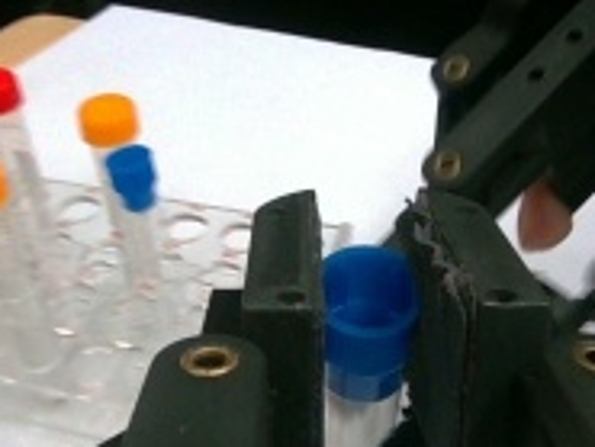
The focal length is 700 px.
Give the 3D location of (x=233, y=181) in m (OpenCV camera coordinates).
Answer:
(-0.039, -0.025, 0.425)

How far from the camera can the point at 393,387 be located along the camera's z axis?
3.59 inches

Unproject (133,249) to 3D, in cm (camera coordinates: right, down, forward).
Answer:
(-6.4, 1.0, 27.3)

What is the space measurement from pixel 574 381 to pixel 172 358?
3.9cm

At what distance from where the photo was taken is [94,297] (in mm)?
255

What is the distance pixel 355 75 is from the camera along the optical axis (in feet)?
1.720

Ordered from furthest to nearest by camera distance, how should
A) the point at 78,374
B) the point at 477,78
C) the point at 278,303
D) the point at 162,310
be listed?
1. the point at 78,374
2. the point at 162,310
3. the point at 477,78
4. the point at 278,303

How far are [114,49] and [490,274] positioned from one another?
54.1 centimetres

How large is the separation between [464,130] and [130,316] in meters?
0.152

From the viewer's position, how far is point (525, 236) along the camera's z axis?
0.170 m

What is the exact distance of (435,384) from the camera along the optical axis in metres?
0.083

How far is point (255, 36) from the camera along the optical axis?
581 millimetres

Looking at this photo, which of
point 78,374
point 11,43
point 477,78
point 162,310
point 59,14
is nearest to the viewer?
point 477,78

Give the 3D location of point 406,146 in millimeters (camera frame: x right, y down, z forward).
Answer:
(70, -49, 448)

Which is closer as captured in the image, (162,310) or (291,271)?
(291,271)

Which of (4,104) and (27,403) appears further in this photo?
(27,403)

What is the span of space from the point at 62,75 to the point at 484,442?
1.713 feet

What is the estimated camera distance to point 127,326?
0.244 meters

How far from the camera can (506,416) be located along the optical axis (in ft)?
0.248

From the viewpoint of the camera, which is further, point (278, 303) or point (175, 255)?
point (175, 255)

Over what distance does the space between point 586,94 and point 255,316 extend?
98 mm

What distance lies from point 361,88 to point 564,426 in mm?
461

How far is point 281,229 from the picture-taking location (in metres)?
0.093
